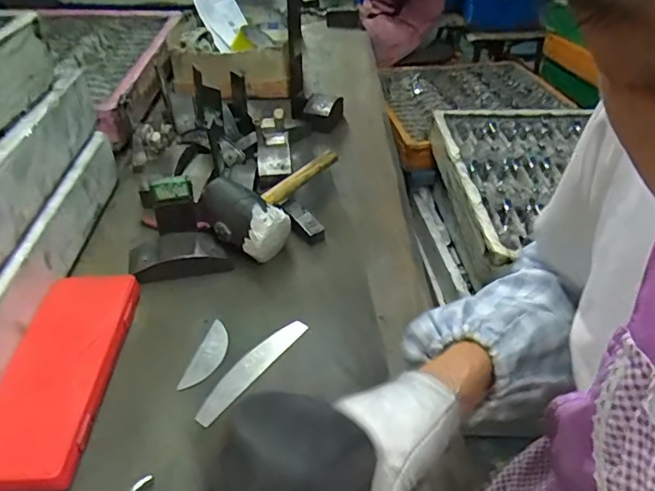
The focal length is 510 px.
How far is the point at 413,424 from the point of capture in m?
0.276

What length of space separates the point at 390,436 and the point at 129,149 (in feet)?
2.639

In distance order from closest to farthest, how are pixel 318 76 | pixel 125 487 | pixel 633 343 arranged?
1. pixel 633 343
2. pixel 125 487
3. pixel 318 76

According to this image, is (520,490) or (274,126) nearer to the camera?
(520,490)

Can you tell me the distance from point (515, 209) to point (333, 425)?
839 mm

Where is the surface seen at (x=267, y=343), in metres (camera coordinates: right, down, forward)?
(-0.068, 0.109, 0.571)

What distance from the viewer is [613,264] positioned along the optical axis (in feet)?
0.879

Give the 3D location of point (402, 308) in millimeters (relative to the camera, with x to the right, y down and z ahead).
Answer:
(88, 74, 601)

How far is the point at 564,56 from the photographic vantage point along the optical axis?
5.864 feet

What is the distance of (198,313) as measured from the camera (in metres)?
0.655

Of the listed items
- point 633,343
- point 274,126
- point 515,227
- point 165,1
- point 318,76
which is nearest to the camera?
point 633,343

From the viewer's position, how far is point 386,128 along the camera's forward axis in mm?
1029

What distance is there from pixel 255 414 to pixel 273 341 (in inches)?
14.54

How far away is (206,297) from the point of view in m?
0.659

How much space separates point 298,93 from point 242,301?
1.559ft

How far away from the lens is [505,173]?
1.069m

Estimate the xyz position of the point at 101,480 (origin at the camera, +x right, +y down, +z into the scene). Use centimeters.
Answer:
(-20.3, 21.1, 45.8)

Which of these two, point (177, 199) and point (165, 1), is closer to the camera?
point (177, 199)

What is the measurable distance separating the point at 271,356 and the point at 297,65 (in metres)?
0.615

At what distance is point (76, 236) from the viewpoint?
0.700 meters

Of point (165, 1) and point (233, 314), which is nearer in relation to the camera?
point (233, 314)

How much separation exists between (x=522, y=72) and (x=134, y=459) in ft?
5.749

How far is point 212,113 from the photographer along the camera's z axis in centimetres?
89.7
